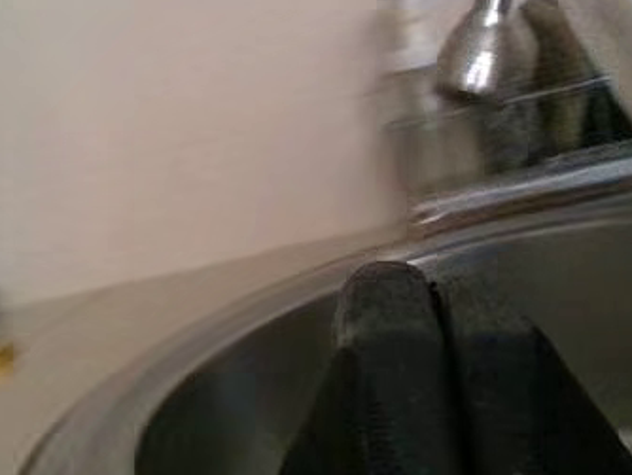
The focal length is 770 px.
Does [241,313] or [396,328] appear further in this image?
[241,313]

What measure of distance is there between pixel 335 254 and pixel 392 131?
0.10 meters

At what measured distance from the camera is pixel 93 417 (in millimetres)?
374

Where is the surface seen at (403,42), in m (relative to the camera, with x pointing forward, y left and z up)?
(0.566, -0.066, 0.145)

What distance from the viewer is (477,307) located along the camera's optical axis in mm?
81

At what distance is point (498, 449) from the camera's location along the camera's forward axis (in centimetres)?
6.3

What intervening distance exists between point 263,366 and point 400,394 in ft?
1.34

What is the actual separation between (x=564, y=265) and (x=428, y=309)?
1.481 feet

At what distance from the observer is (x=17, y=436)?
0.38 m

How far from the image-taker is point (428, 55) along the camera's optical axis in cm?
54.8

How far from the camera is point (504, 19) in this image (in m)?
0.37

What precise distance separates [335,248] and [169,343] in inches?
7.08

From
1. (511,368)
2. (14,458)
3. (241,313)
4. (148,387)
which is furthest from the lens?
(241,313)

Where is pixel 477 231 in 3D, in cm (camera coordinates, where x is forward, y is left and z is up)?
(53.7, -11.5, 0.4)

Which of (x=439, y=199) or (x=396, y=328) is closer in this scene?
(x=396, y=328)

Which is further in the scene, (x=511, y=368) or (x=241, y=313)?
(x=241, y=313)

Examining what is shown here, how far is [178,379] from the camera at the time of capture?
414mm

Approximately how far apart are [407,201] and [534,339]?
499 millimetres

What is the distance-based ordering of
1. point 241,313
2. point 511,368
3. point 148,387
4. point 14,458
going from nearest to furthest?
point 511,368 < point 14,458 < point 148,387 < point 241,313

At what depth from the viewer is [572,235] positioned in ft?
1.65

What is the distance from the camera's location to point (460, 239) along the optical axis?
0.54 metres

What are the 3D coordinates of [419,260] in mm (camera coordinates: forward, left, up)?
(533, -73, -16)
